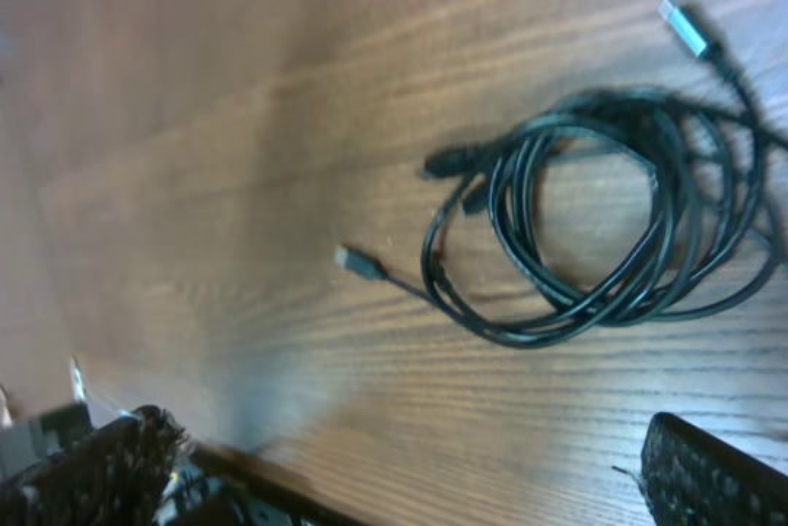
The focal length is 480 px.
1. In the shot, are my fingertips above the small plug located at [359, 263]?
no
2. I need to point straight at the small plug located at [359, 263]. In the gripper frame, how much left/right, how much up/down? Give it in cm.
left by 4.2, down by 7.2
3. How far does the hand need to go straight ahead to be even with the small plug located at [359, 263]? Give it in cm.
23.7
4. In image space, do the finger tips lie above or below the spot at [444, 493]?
above
